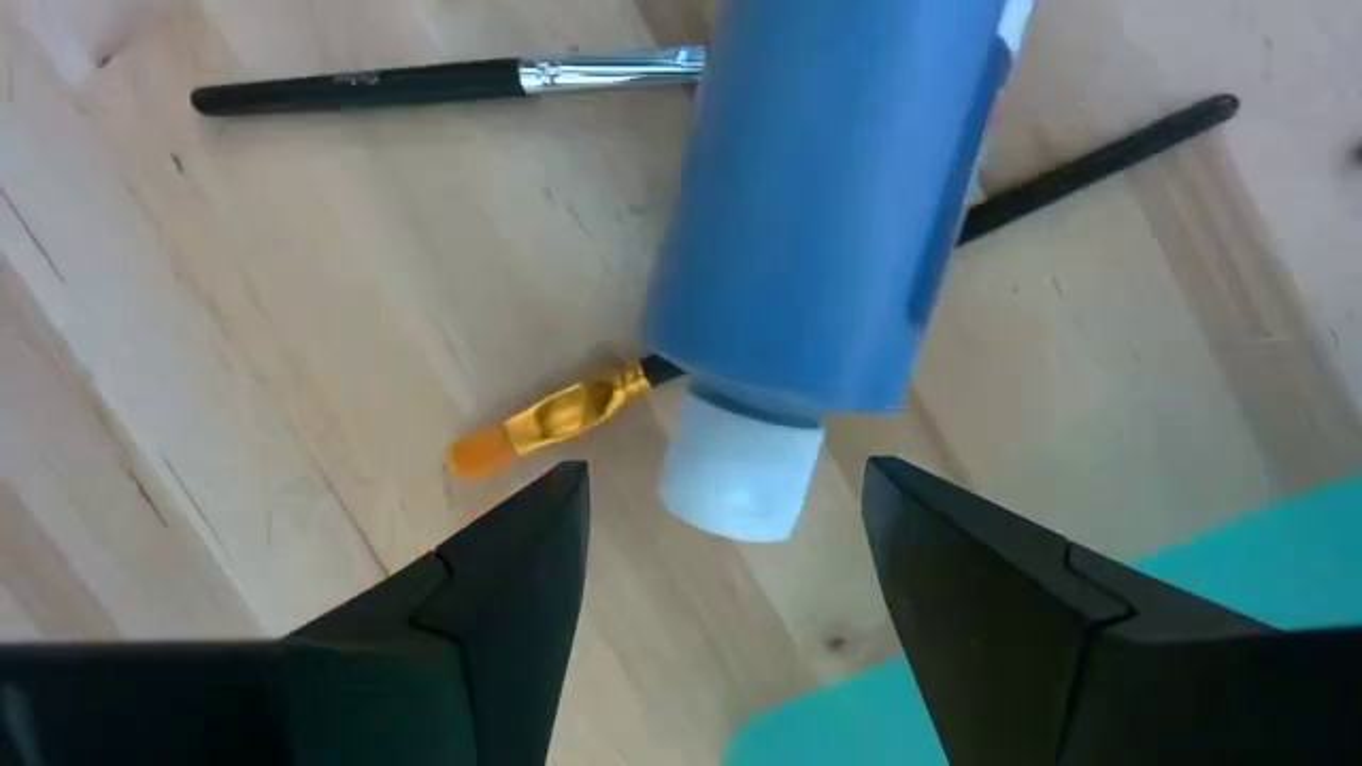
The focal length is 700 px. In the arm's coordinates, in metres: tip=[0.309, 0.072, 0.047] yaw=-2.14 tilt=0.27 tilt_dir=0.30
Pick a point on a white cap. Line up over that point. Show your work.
White cap: at (739, 458)
Where the gripper would land: (748, 478)
Offset right in the picture ≈ -0.002 m
Offset up in the picture ≈ 0.003 m
Picture right, in the arm's axes = (cos(yaw), sin(yaw)) = (cos(-2.14), sin(-2.14)) = (-0.539, -0.842)
Picture up, in the arm's axes = (-sin(yaw), cos(yaw)) = (0.842, -0.539)
Move = offset right * picture right + offset up * picture up = -0.002 * (-0.539, -0.842) + 0.003 * (0.842, -0.539) = (0.004, 0.000) m
New position = tip + move = (0.309, 0.072) + (0.004, 0.000) = (0.313, 0.072) m
Length of the move = sqrt(0.004^2 + 0.000^2) = 0.004 m
Already lined up (within 0.02 m)? 0.004 < 0.02, so yes
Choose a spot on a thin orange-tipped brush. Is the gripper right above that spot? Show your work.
Thin orange-tipped brush: at (584, 405)
Where the gripper would land: (748, 478)
Offset right in the picture ≈ -0.042 m
Offset up in the picture ≈ 0.001 m
Picture right, in the arm's axes = (cos(yaw), sin(yaw)) = (cos(-2.14), sin(-2.14)) = (-0.539, -0.842)
Picture up, in the arm's axes = (-sin(yaw), cos(yaw)) = (0.842, -0.539)
Move = offset right * picture right + offset up * picture up = -0.042 * (-0.539, -0.842) + 0.001 * (0.842, -0.539) = (0.023, 0.035) m
New position = tip + move = (0.309, 0.072) + (0.023, 0.035) = (0.332, 0.107) m
Length of the move = sqrt(0.023^2 + 0.035^2) = 0.042 m
Lined up (within 0.02 m)? 0.042 >= 0.02, so no
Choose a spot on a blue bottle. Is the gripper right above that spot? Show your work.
Blue bottle: at (848, 92)
Where the gripper would land: (748, 478)
Offset right in the picture ≈ 0.013 m
Offset up in the picture ≈ 0.061 m
Picture right, in the arm's axes = (cos(yaw), sin(yaw)) = (cos(-2.14), sin(-2.14)) = (-0.539, -0.842)
Picture up, in the arm's axes = (-sin(yaw), cos(yaw)) = (0.842, -0.539)
Move = offset right * picture right + offset up * picture up = 0.013 * (-0.539, -0.842) + 0.061 * (0.842, -0.539) = (0.044, -0.044) m
New position = tip + move = (0.309, 0.072) + (0.044, -0.044) = (0.353, 0.028) m
Length of the move = sqrt(0.044^2 + (-0.044)^2) = 0.062 m
Lined up (within 0.02 m)? 0.062 >= 0.02, so no
